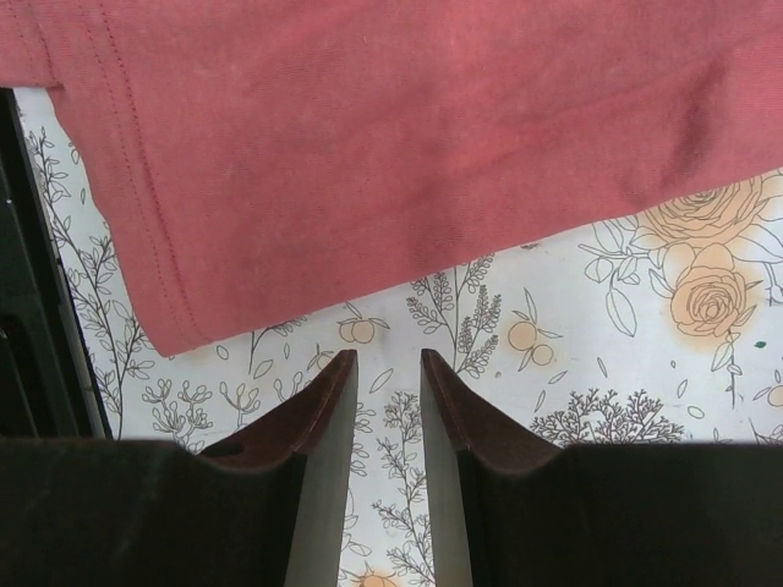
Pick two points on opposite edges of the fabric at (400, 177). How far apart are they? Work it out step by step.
Physical span ≈ 22.8 cm
Endpoints: (89, 177), (746, 177)
Span in pixels = 746 - 89 = 657 px
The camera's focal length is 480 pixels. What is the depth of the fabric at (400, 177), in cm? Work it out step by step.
Depth = focal length × physical span / span in pixels = 480 × 22.8 / 657 = 16.7 cm
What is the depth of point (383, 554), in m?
0.216
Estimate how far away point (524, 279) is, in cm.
17.4
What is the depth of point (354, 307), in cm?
18.2
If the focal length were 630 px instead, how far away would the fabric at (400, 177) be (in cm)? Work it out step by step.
Depth = focal length × physical span / span in pixels = 630 × 22.8 / 657 = 21.9 cm
